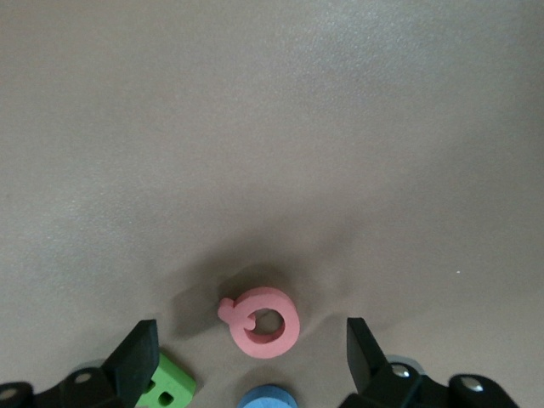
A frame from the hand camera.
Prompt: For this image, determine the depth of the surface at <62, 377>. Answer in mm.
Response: 163 millimetres

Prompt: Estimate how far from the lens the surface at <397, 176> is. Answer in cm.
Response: 14.7 centimetres

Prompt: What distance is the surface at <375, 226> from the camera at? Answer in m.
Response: 0.151 metres

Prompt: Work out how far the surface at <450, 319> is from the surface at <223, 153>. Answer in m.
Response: 0.135 metres

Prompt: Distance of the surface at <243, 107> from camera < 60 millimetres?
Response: nope

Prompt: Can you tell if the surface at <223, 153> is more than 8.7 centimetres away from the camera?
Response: yep

